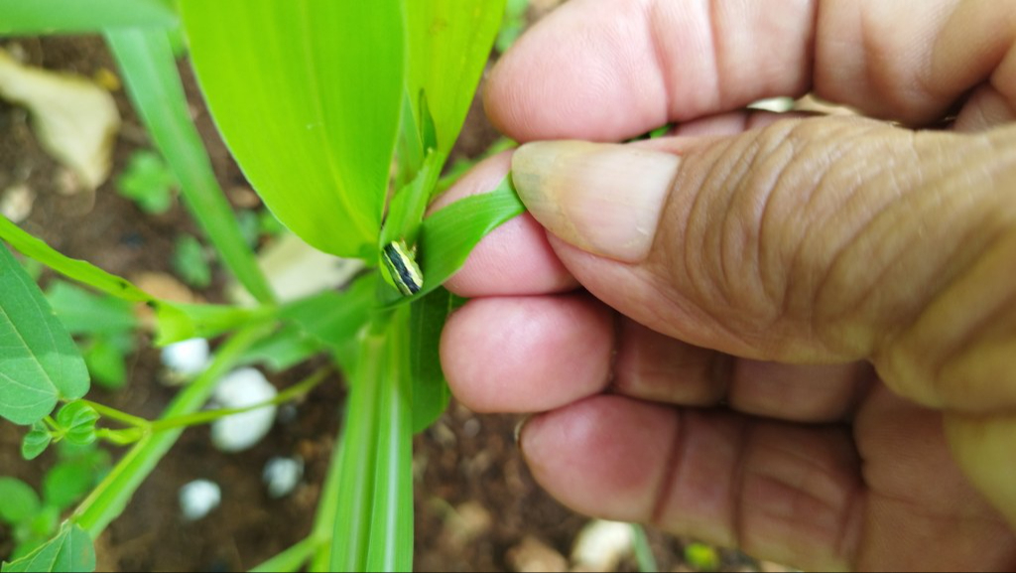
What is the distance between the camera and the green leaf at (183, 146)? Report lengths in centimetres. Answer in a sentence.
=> Measured from the camera, the green leaf at (183, 146) is 12.4 cm away.
